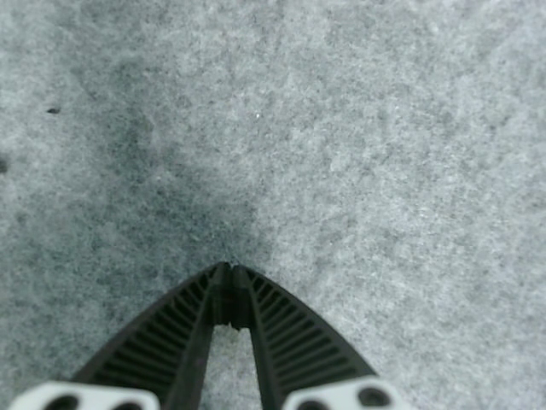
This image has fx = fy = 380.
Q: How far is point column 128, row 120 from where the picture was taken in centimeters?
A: 14.2 centimeters
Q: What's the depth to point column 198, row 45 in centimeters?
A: 14.5 centimeters
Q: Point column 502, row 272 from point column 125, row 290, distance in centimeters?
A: 13.4 centimeters
